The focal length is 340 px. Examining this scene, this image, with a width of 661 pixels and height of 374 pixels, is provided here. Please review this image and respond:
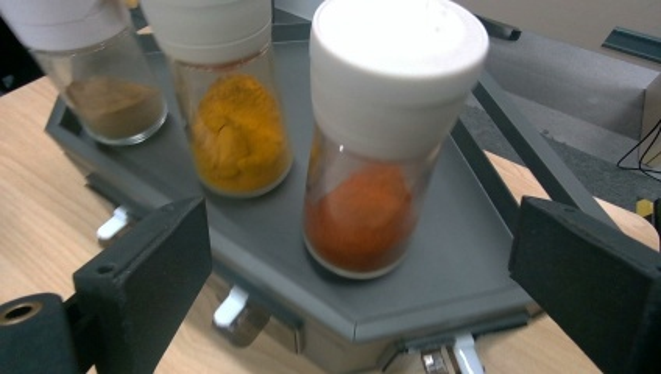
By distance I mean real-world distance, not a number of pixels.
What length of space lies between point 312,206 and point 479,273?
107 mm

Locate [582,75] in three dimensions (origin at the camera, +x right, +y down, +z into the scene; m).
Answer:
(1.240, -0.552, 1.654)

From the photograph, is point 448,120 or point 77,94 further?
point 77,94

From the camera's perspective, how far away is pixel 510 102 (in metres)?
0.21

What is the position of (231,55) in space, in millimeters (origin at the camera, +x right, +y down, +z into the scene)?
(-42, -57, 145)

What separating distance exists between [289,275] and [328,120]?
8.8 cm

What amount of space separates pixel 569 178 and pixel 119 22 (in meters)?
0.25

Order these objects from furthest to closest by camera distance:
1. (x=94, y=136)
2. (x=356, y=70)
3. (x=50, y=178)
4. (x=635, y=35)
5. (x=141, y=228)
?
(x=635, y=35) > (x=50, y=178) > (x=94, y=136) > (x=356, y=70) > (x=141, y=228)

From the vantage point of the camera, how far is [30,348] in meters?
0.05

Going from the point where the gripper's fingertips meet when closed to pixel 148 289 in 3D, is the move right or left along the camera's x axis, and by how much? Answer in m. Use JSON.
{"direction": "left", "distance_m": 0.044}

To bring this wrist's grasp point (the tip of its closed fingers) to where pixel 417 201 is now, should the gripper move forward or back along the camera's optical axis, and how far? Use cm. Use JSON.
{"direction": "forward", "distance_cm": 4.3}

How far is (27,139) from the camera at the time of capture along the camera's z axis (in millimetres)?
400

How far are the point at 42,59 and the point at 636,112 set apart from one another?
6.596 feet

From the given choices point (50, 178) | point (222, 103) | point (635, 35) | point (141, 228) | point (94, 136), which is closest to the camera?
point (141, 228)

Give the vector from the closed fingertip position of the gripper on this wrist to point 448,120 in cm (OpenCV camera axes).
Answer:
(3.1, -2.9, 0.3)

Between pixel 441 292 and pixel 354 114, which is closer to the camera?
pixel 354 114

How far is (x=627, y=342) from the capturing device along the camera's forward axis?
0.06 metres

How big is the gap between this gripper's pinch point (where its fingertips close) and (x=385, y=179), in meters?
0.03

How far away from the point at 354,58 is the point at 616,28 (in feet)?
4.81

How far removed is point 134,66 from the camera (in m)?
0.21

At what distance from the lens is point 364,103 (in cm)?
10.4

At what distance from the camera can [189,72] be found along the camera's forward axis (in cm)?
15.2

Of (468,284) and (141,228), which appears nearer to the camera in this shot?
(141,228)

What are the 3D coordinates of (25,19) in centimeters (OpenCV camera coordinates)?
(-14.7, -8.1, 16.4)

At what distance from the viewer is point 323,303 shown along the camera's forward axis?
16.2 cm

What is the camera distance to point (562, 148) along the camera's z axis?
132.7 cm

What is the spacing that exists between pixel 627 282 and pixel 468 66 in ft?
0.22
